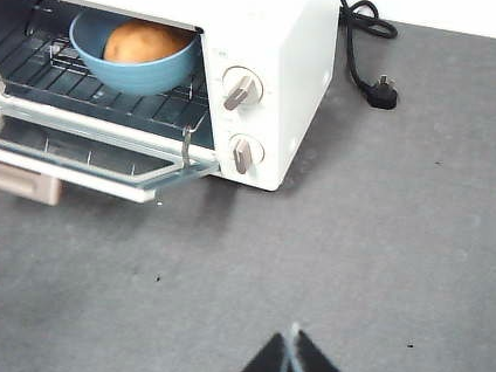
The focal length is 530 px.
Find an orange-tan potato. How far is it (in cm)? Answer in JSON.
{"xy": [144, 42], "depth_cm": 47.7}
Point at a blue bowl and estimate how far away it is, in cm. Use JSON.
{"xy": [132, 74], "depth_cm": 47.0}
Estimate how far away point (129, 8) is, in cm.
42.6
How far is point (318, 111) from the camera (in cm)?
66.9
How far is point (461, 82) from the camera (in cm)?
71.4
